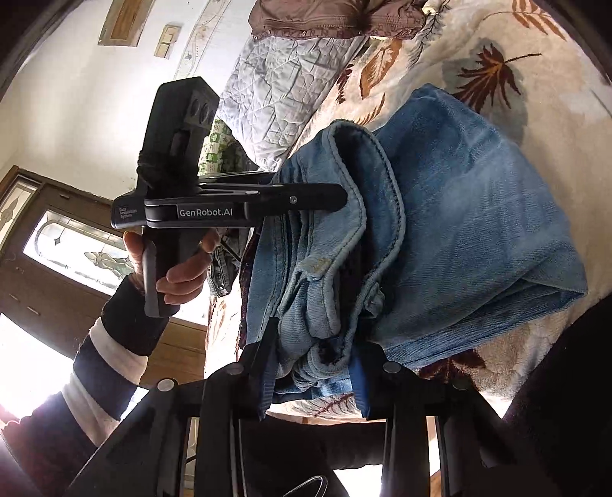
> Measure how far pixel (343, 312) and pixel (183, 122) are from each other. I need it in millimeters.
154 mm
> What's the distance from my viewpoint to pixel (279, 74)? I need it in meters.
0.415 m
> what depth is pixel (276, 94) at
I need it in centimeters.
44.6 cm
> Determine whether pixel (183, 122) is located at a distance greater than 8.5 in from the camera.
no
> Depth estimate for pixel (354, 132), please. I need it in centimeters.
14.6 cm
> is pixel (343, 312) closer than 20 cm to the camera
yes
